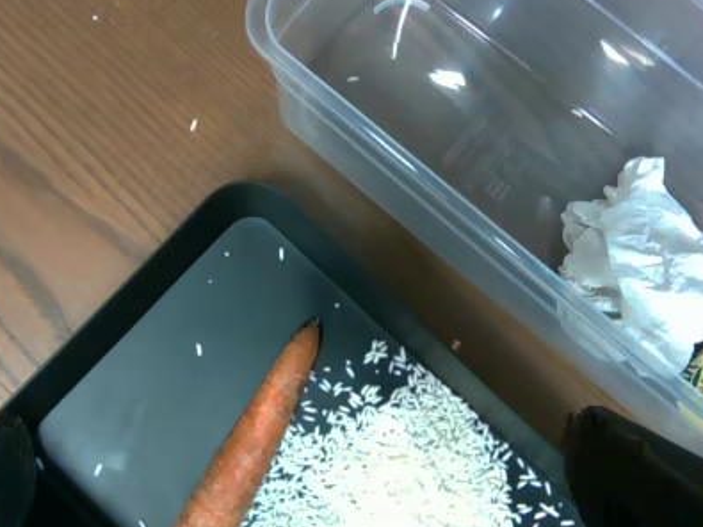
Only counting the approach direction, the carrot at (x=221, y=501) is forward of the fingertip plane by 0.112 metres.
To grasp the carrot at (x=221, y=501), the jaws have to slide left.
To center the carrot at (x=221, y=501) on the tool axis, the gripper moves 0.033 metres to the left and 0.152 metres down.
